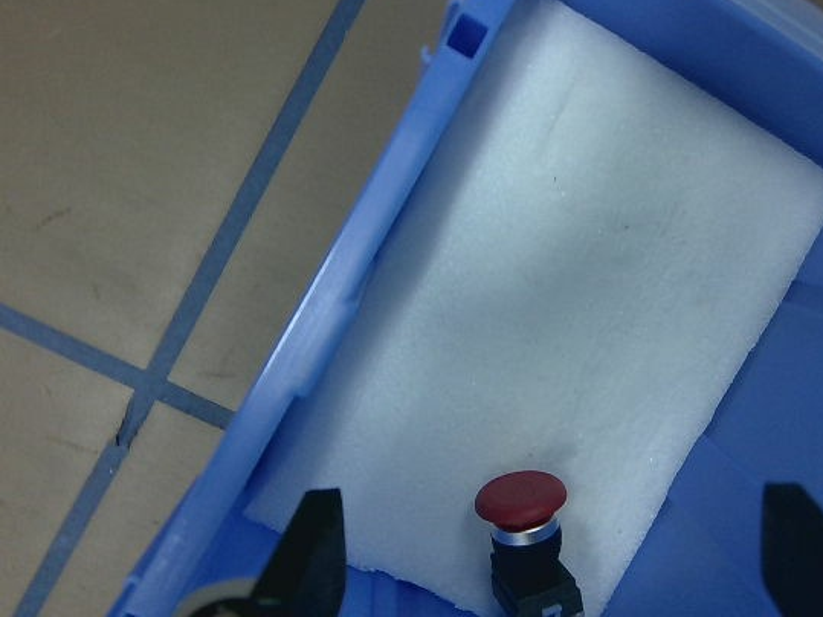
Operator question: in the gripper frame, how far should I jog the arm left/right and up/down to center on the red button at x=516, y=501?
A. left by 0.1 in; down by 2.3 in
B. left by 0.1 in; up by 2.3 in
A
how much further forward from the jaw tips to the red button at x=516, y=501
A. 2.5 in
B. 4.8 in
B
